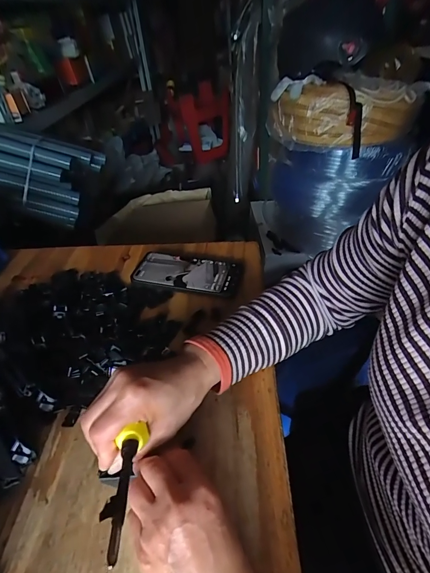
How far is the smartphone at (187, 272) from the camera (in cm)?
51.2
